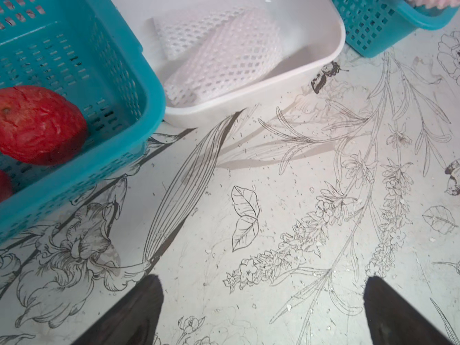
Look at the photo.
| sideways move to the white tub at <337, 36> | Right by 86 mm |
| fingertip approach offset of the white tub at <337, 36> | 244 mm |
